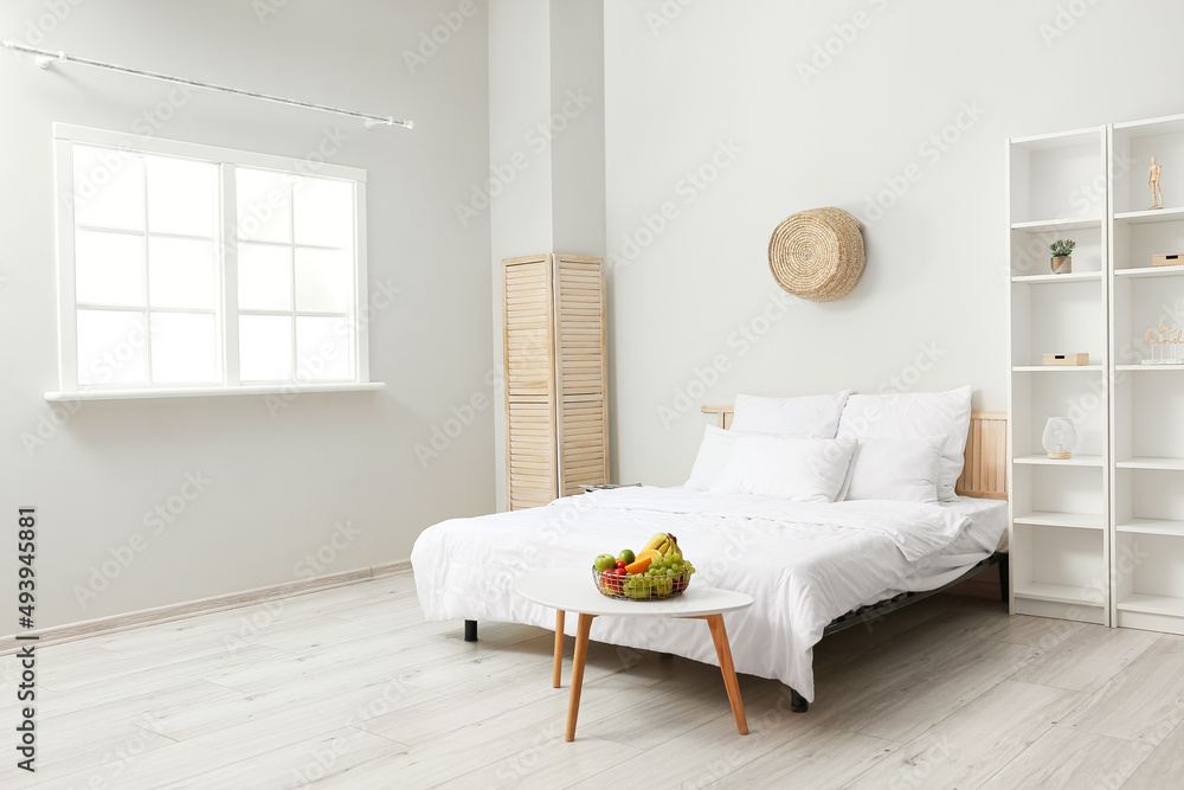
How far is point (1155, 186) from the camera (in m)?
3.986
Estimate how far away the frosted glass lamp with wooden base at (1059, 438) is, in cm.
412.9
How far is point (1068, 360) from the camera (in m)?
4.090
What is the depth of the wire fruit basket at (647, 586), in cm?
282.8
